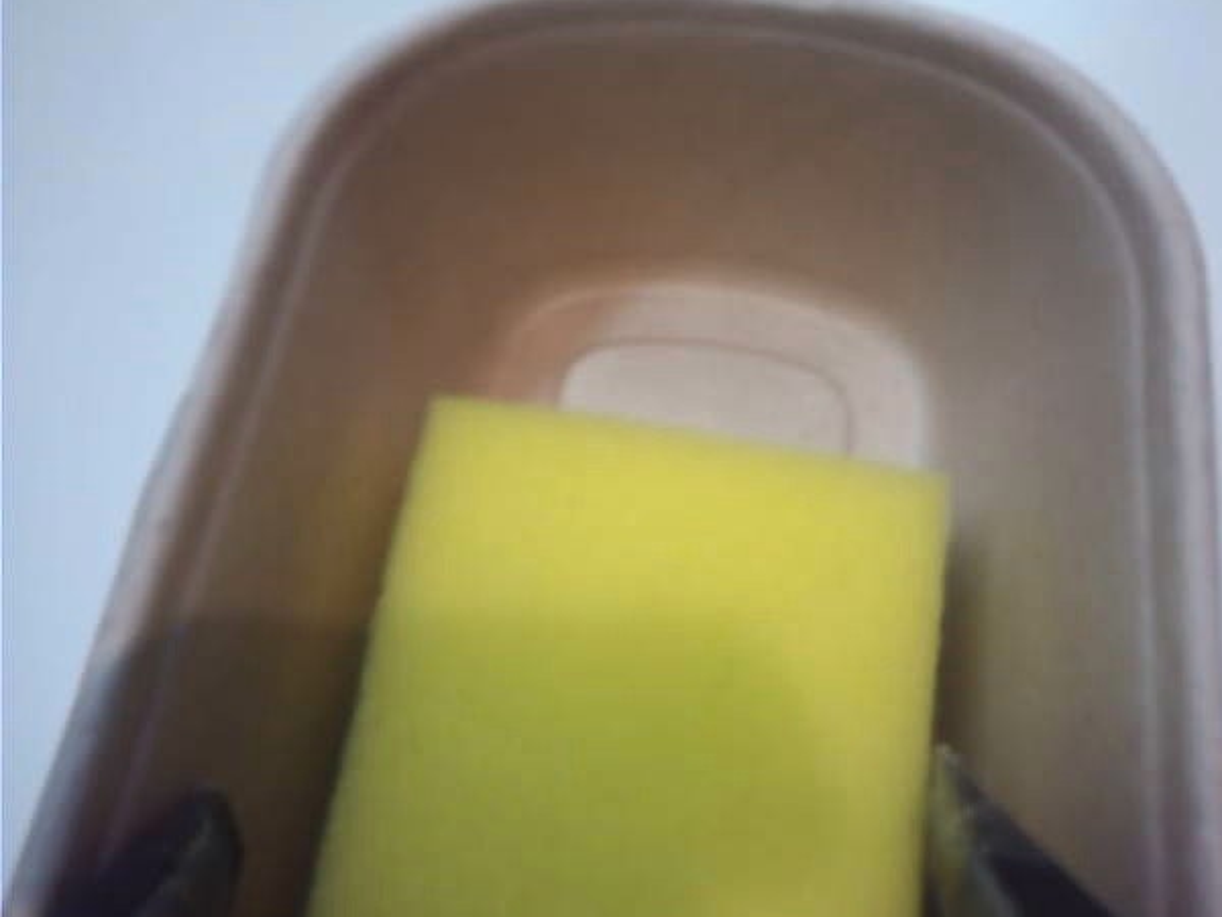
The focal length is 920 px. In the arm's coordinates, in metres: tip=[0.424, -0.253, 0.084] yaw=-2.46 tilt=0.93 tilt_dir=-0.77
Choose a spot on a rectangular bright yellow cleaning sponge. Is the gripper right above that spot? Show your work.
Rectangular bright yellow cleaning sponge: at (644, 714)
Spot straight below the gripper: (592, 819)
Gap right in the image ≈ 0.005 m
Gap up in the image ≈ 0.011 m
Image right, in the arm's axes = (cos(yaw), sin(yaw)) = (cos(-2.46), sin(-2.46)) = (-0.777, -0.630)
Image up, in the arm's axes = (-sin(yaw), cos(yaw)) = (0.630, -0.777)
Move = gap right * image right + gap up * image up = 0.005 * (-0.777, -0.630) + 0.011 * (0.630, -0.777) = (0.003, -0.012) m
Target = tip + move = (0.424, -0.253) + (0.003, -0.012) = (0.427, -0.265) m
Distance to move = sqrt(0.003^2 + (-0.012)^2) = 0.012 m
Lined up (within 0.02 m)? 0.012 < 0.02, so yes
